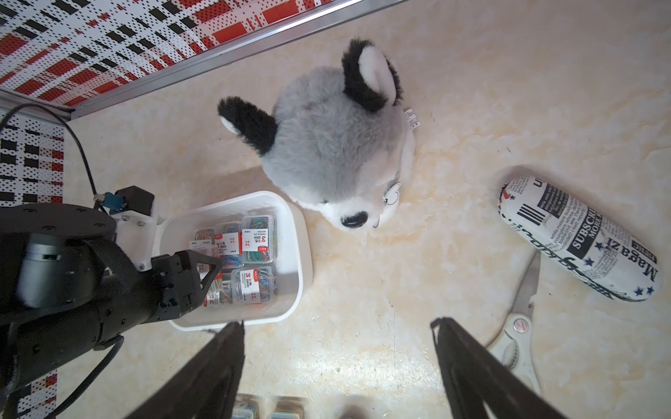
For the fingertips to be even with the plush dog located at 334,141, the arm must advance 8.2 cm.
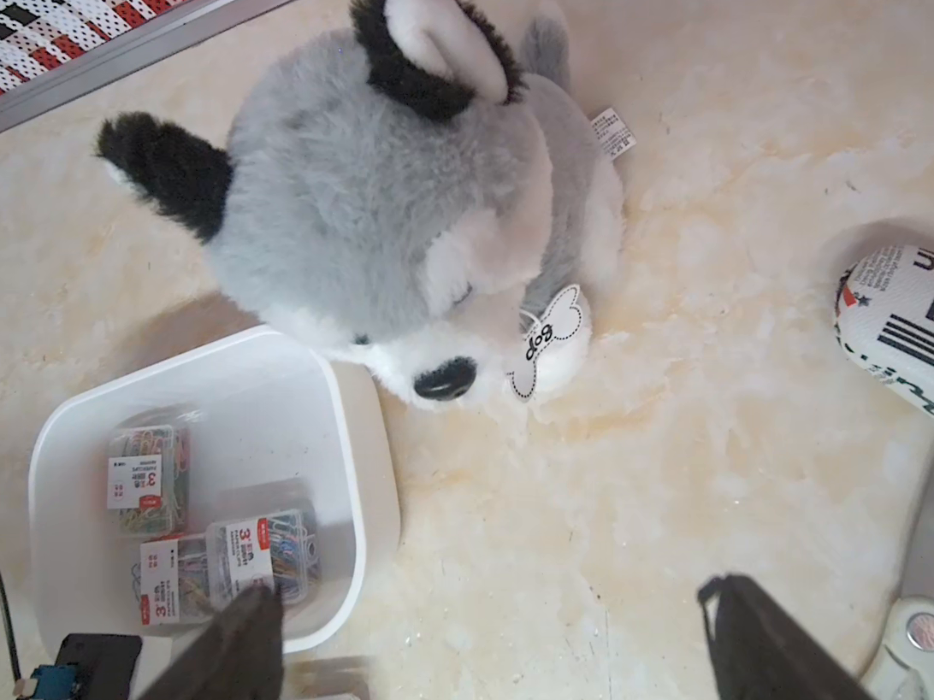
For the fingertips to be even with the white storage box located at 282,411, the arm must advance 26.1 cm.
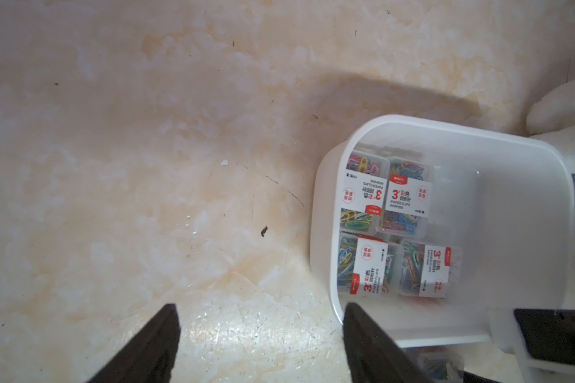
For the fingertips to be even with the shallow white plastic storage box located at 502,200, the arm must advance 16.6 cm.
